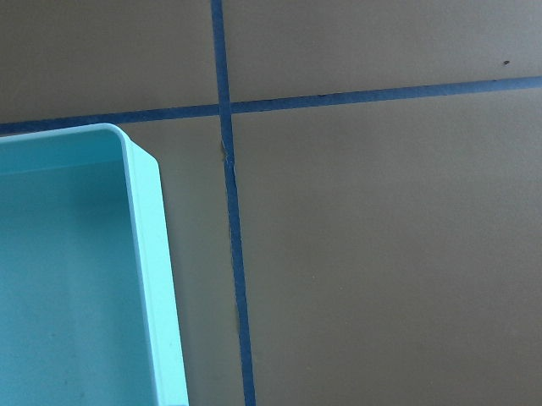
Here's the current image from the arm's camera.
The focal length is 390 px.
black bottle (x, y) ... not visible
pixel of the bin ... [161, 253]
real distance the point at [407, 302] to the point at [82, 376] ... 307 mm
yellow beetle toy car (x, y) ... not in this picture
